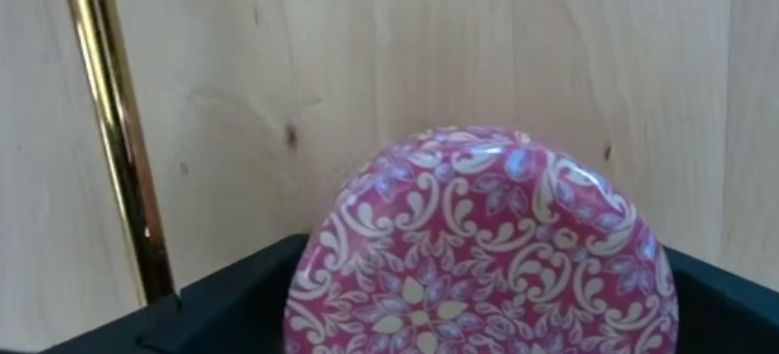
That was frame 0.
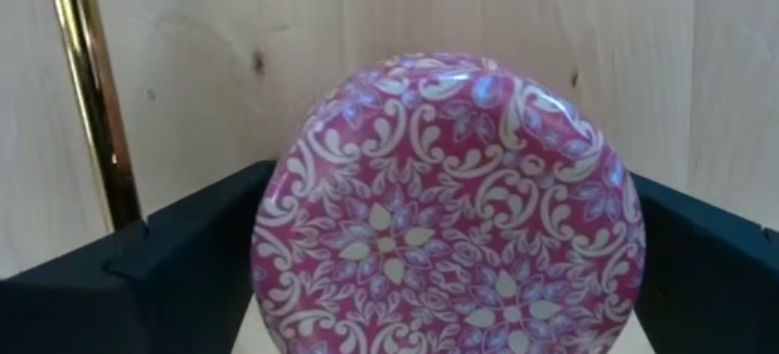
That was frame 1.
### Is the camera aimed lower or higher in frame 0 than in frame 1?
Higher.

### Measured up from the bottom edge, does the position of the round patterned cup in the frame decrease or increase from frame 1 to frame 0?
Decrease.

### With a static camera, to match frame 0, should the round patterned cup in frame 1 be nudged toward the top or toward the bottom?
Toward the bottom.

